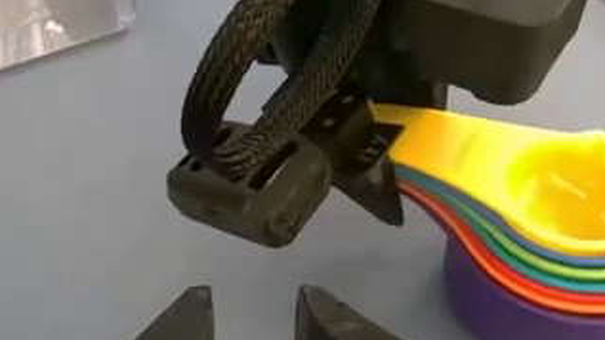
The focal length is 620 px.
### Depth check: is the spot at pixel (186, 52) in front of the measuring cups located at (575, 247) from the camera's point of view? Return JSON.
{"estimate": false}

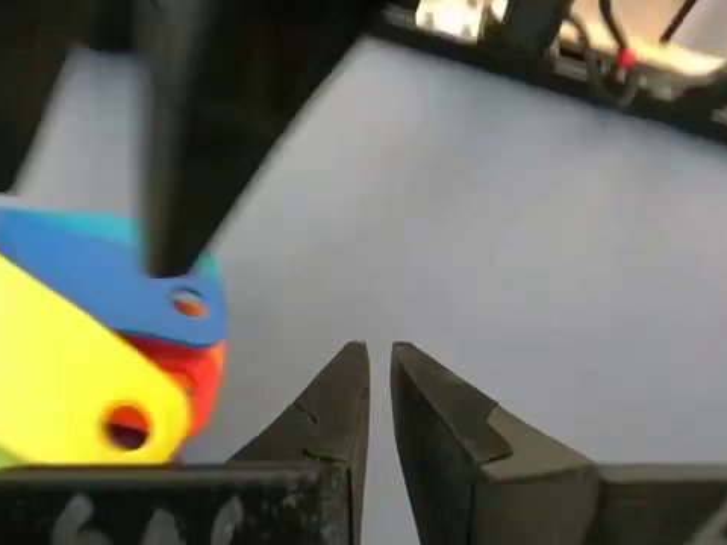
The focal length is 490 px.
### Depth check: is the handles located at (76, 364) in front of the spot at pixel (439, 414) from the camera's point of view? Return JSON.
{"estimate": false}

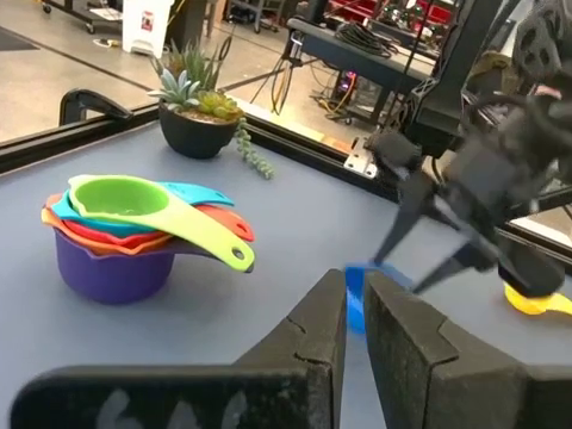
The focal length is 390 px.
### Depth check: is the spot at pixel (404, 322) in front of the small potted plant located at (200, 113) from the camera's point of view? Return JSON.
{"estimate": true}

